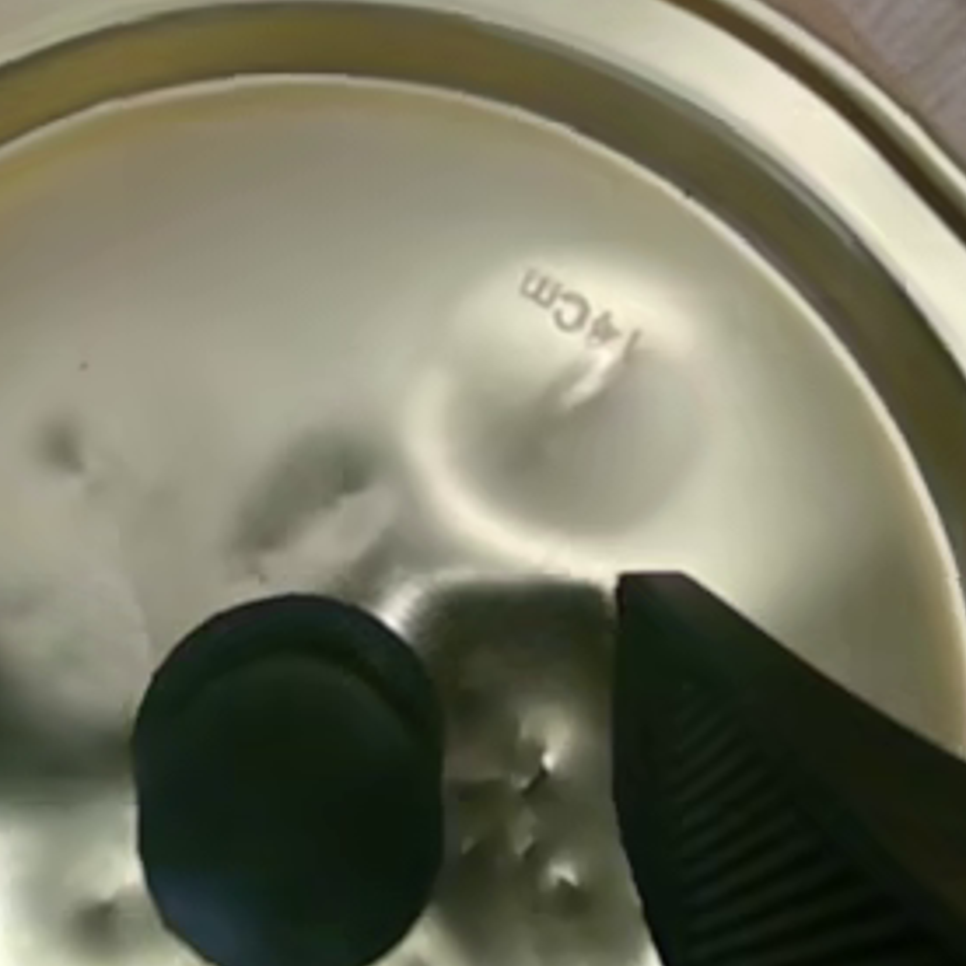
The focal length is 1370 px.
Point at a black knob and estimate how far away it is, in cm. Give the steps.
Pixel: (285, 782)
Endpoints: (134, 791), (442, 791)
Apparent size = 442 - 134 = 308 px
True size ≈ 2.3 cm
Distance from the camera = focal length · true size / apparent size = 1370 · 2.3 / 308 = 10.2 cm
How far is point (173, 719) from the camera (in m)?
0.102
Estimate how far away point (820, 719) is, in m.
0.084
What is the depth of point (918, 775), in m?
0.076
